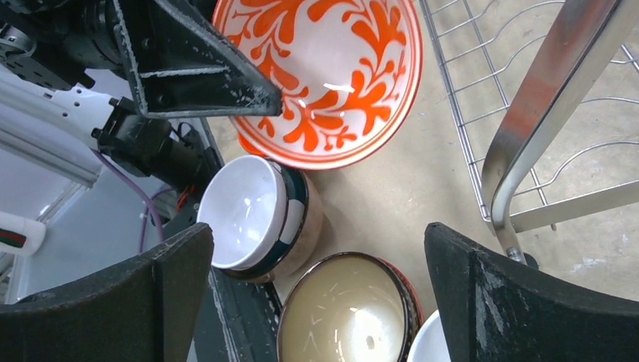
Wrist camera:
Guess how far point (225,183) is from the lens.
381 mm.
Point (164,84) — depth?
204 mm.
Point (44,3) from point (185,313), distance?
233 mm.
